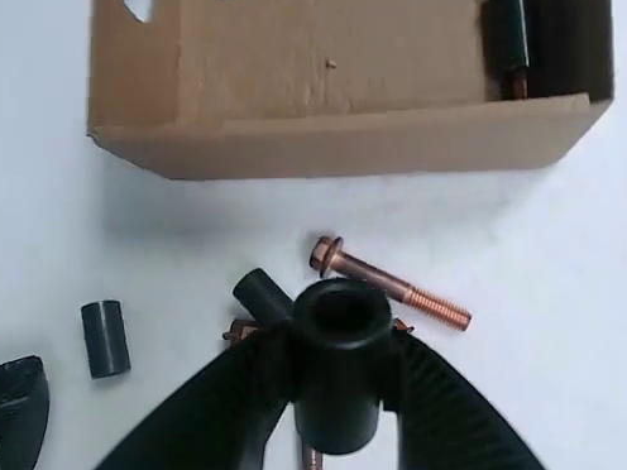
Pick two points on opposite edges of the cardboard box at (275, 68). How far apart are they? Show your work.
Physical size ≈ 19.7 cm
Edges: (90, 68), (612, 68)
Size in pixels = 612 - 90 = 522 px
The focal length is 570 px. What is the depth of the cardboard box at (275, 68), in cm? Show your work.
Depth = focal length · physical size / size in pixels = 570 · 19.7 / 522 = 21.5 cm
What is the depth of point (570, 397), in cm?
23.9
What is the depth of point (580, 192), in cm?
24.9
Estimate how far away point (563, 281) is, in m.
0.25
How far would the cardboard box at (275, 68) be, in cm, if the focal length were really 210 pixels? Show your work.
Depth = focal length · physical size / size in pixels = 210 · 19.7 / 522 = 7.9 cm
